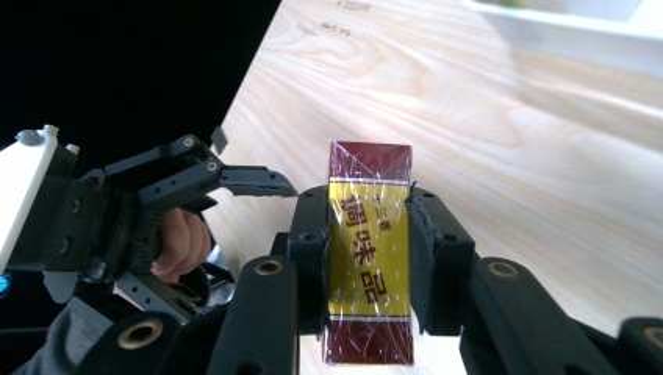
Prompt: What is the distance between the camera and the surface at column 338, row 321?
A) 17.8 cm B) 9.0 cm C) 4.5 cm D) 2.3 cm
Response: B)

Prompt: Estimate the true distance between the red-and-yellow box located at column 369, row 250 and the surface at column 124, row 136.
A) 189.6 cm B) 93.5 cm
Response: B)

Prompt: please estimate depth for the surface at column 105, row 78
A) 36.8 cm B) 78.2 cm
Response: B)

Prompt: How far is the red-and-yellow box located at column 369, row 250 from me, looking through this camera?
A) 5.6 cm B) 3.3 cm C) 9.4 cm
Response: C)

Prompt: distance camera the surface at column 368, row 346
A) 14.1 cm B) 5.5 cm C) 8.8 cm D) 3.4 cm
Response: C)

